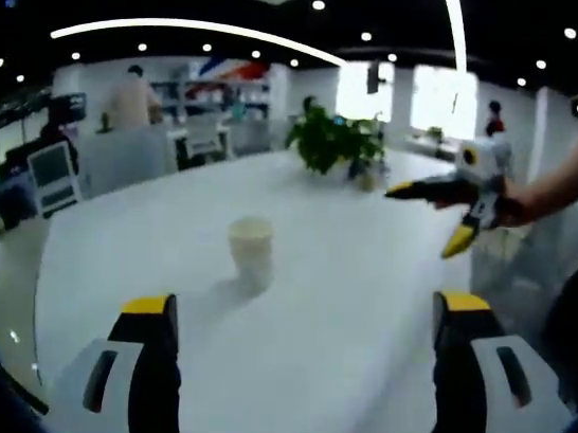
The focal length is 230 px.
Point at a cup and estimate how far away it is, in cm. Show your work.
Pixel: (251, 233)
Edges: (232, 254), (271, 254)
Size in the image = 271 − 232 = 39 px
True size ≈ 6.3 cm
Distance from the camera = focal length × true size / size in the image = 230 × 6.3 / 39 = 37.2 cm
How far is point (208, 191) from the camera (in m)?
0.791
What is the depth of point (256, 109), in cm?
573.8
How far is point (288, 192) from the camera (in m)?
0.812
